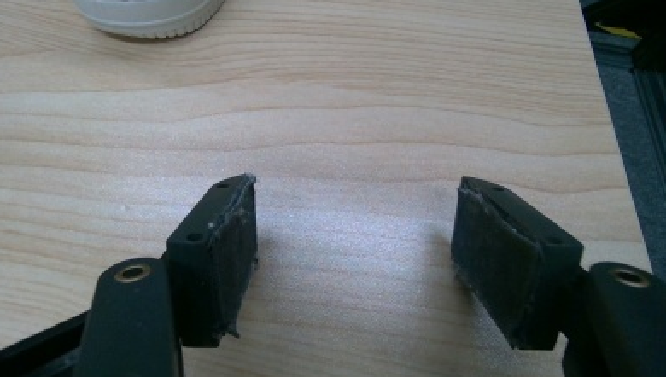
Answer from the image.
Prompt: What's the spatial distance between point <214, 304> and point <345, 26>, in centimeters? Return JSON.
Response: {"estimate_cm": 12.9}

Prompt: Assess if point <579, 220> is at a larger distance from the camera than point <214, 304>. Return JSON.
Response: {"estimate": true}

Prompt: ok so point <624, 63> and point <257, 277>, which one is further away from the camera in this shot
Return JSON.
Response: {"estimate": "point <624, 63>"}

Prompt: Order point <157, 14> and point <417, 29> by distance to the camera: which is closest? Return JSON.
Response: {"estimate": "point <157, 14>"}

Prompt: Please report the distance between the lens and point <345, 26>. I need it in centimeters. Return JSON.
Response: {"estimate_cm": 15.6}

Prompt: Say how far point <157, 14> is from point <417, 29>. I need it in centimeters. Return JSON.
Response: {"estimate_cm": 10.2}

